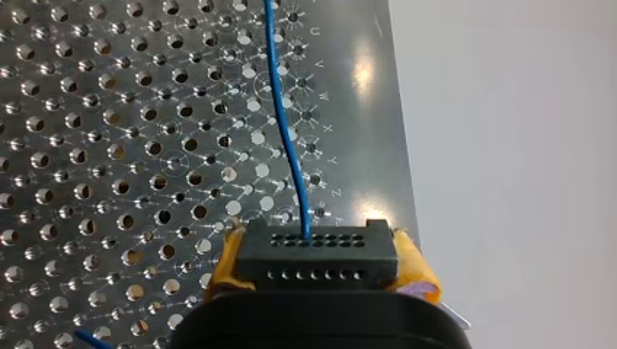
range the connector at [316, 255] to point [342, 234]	0.5 in
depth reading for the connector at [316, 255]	4.3 in
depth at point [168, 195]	9.9 in
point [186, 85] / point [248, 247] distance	6.7 in
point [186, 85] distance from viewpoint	10.0 in
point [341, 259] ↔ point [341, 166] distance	6.5 in
